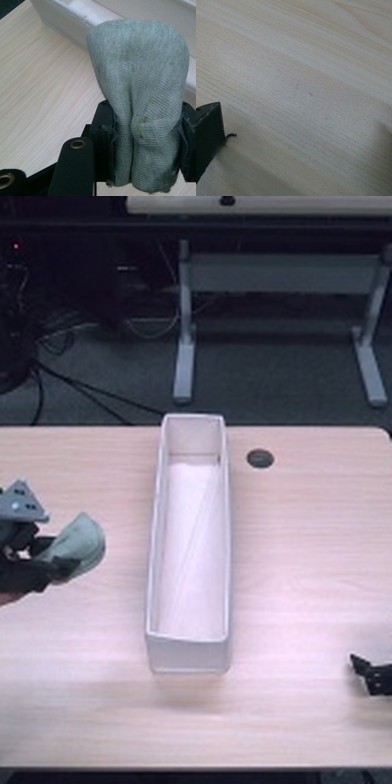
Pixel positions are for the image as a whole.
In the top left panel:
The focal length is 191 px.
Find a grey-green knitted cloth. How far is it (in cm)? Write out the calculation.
Position in the image: (139, 92)
Edge pixels: (133, 19), (161, 191)
Apparent size = sqrt((161 - 133)**2 + (191 - 19)**2) = 174 px
Real size ~ 8.1 cm
Depth = focal length * real size / apparent size = 191 * 8.1 / 174 = 8.9 cm
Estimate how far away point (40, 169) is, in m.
0.287
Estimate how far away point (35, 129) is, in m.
0.311
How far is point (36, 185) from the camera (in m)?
0.065
